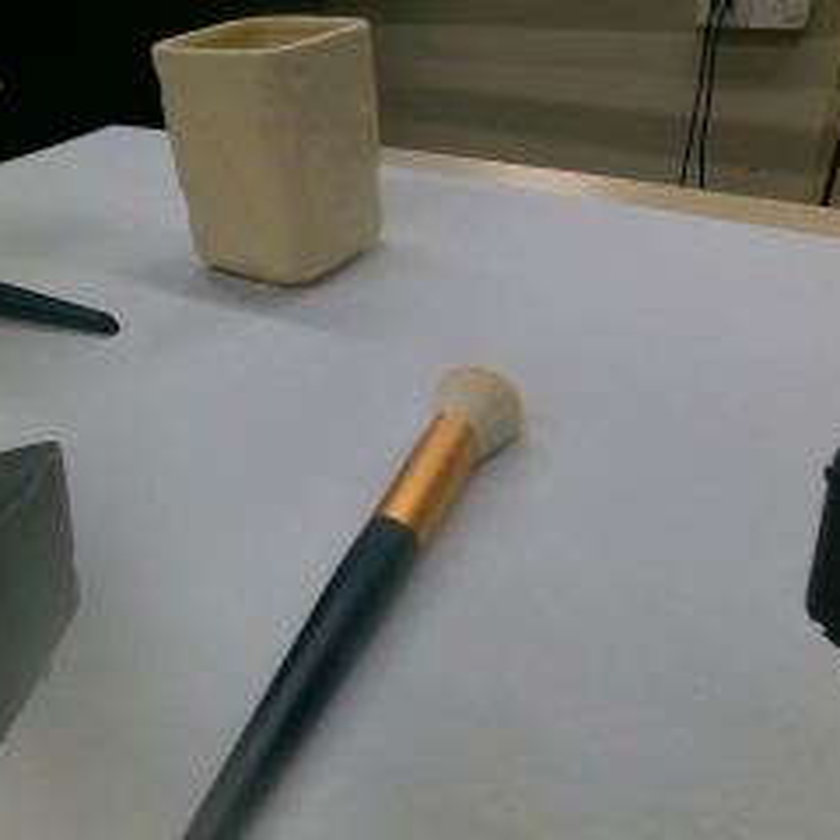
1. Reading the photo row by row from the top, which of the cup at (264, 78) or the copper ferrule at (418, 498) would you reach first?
The cup
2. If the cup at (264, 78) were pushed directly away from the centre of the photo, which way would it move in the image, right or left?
Left
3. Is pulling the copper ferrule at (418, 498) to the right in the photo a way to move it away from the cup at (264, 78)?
Yes
